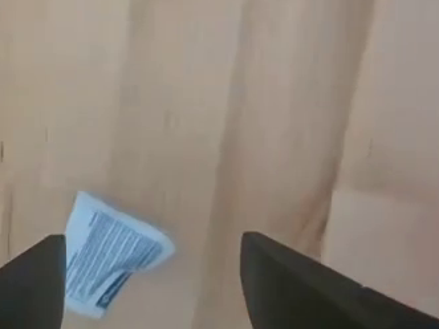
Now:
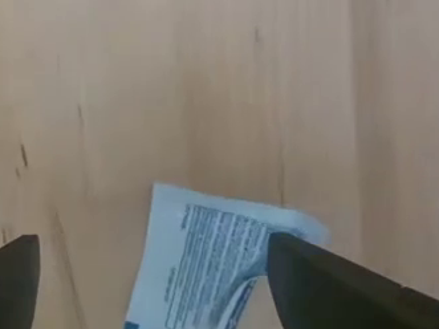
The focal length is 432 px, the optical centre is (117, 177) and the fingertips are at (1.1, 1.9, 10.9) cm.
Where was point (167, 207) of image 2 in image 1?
[83, 209]
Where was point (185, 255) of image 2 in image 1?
[86, 244]
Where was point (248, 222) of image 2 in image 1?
[130, 231]
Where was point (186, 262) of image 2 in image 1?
[85, 249]
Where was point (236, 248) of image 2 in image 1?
[119, 247]
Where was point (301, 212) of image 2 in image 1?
[165, 234]
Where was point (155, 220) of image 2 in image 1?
[74, 216]
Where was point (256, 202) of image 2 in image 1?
[139, 220]
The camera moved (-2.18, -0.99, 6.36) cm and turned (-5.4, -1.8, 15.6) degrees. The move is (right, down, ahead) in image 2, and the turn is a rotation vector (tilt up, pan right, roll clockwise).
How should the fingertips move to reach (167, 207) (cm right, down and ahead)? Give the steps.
In image 1: (83, 209)
Lens distortion: small
Corrected for the turn = (83, 209) rotated by (5.4, 1.8, -15.6) degrees = (101, 175)
Shift in x = 101 - 167 = -66 px
Pixels from centre = 101 - 117 = -16 px
Depth = (focal length · move right - pixels from centre · move ahead) / shift = (432 · (-2.18) - (-16) · 6.36) / (-66) = (-941.76 - (-101.76)) / (-66) = -840 / (-66) = 12.7 cm
Right of the camera = (x - centre x) · depth / focal length = (167 - 117) · 12.7 / 432 = 1.5 cm
Down from the camera = (y - centre y) · depth / focal length = (207 - 177) · 12.7 / 432 = 0.9 cm
Offset = (right, down, depth) - fingertips = (1.5, 0.9, 12.7) - (1.1, 1.9, 10.9) = (0.4, -1.0, 1.8) cm
Between the fingers? no
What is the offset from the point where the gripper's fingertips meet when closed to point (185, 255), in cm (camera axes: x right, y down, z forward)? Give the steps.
In image 1: (86, 244)
Lens distortion: small
Corrected for the turn = (86, 244) rotated by (5.4, 1.8, -15.6) degrees = (113, 207)
Shift in x = 113 - 185 = -72 px
Pixels from centre = 113 - 117 = -4 px
Depth = (focal length · move right - pixels from centre · move ahead) / shift = (432 · (-2.18) - (-4) · 6.36) / (-72) = (-941.76 - (-25.44)) / (-72) = -916.32 / (-72) = 12.7 cm
Right of the camera = (x - centre x) · depth / focal length = (185 - 117) · 12.7 / 432 = 2.0 cm
Down from the camera = (y - centre y) · depth / focal length = (255 - 177) · 12.7 / 432 = 2.3 cm
Offset = (right, down, depth) - fingertips = (2.0, 2.3, 12.7) - (1.1, 1.9, 10.9) = (0.9, 0.4, 1.8) cm
Between the fingers? no
